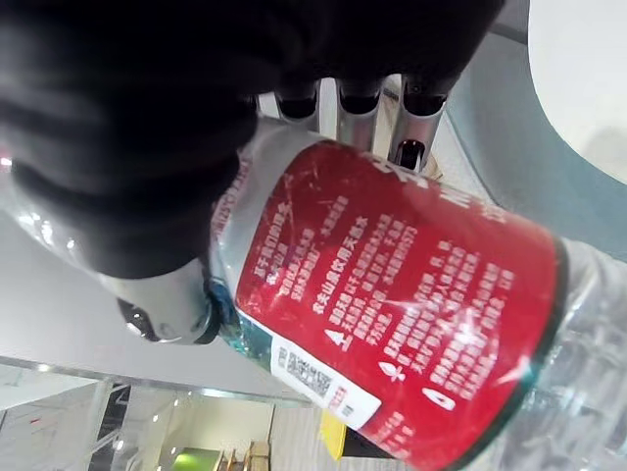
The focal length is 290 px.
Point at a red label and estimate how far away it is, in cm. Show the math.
Location: (416, 288)
Endpoints: (249, 253), (528, 367)
Size in pixels = √((528 - 249)² + (367 - 253)²) = 301 px
Physical size ≈ 7.3 cm
Depth = focal length × physical size / size in pixels = 290 × 7.3 / 301 = 7.0 cm
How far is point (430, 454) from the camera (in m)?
0.076
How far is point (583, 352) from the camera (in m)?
0.068
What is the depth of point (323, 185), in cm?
8.0
